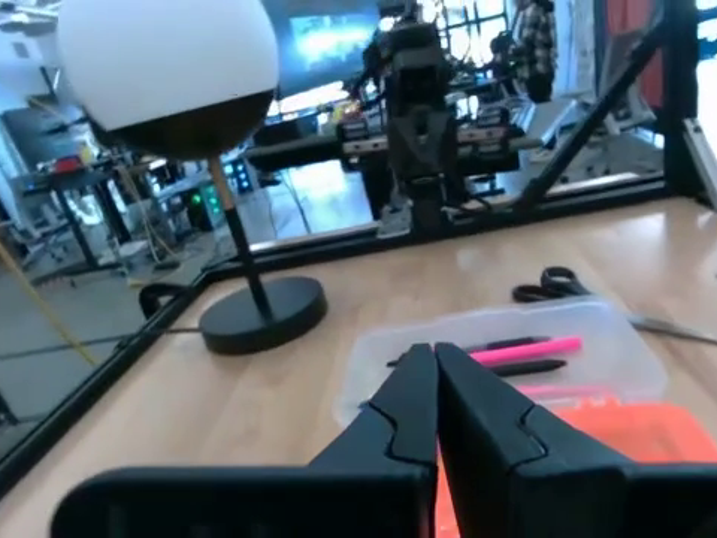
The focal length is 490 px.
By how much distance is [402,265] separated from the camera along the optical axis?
677 mm

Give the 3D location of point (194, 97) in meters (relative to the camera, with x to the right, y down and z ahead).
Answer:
(-0.145, -0.152, 0.438)

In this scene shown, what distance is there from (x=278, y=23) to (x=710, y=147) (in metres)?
0.92

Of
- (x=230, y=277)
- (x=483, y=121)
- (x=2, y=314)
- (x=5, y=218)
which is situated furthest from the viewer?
(x=5, y=218)

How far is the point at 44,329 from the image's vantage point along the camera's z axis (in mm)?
3591

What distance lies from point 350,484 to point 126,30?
0.49 metres

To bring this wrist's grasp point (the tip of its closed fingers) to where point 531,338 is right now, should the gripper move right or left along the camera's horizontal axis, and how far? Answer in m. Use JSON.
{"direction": "right", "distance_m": 0.136}

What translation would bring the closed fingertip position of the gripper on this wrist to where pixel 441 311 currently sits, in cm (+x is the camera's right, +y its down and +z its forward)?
(7.4, 2.6, 41.1)

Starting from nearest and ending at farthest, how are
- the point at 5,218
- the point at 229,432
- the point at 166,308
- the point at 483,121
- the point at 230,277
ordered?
1. the point at 229,432
2. the point at 483,121
3. the point at 166,308
4. the point at 230,277
5. the point at 5,218

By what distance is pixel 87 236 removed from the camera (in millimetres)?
4655

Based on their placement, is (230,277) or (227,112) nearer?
(227,112)

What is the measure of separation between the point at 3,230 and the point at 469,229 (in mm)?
5176

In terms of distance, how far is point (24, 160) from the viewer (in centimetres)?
447.7

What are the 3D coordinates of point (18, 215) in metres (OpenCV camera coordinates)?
(-3.156, -0.493, 4.646)

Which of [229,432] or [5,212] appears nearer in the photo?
[229,432]

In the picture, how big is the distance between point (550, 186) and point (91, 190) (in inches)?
182.75

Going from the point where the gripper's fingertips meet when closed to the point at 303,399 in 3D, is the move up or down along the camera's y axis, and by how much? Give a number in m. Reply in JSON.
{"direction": "down", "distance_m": 0.095}

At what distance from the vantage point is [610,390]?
0.33 meters

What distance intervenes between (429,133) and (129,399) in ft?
1.35

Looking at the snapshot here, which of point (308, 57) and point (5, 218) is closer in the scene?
point (308, 57)

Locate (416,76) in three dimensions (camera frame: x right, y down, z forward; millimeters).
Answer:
(60, -199, 499)

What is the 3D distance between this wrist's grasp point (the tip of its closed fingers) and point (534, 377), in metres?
0.30

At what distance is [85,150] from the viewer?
4419 mm

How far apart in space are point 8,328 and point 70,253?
3.981ft

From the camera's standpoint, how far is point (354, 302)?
597mm

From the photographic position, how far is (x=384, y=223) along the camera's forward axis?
2.674 feet

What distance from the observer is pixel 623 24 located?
11.120 ft
